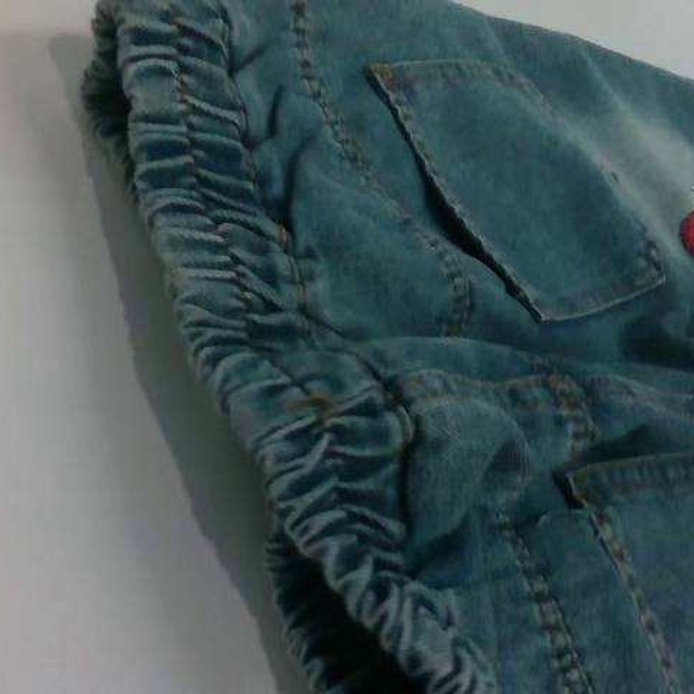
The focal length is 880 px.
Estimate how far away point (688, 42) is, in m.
0.571
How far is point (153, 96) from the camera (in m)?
0.251
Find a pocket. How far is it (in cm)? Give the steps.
Pixel: (542, 210)
Endpoints: (450, 61), (601, 310)
Size in the image = √((601 - 450)² + (310 - 61)²) = 291 px
Real size ≈ 12.2 cm
Distance from the camera = focal length · real size / size in the image = 880 · 12.2 / 291 = 36.9 cm
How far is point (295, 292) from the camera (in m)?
0.254
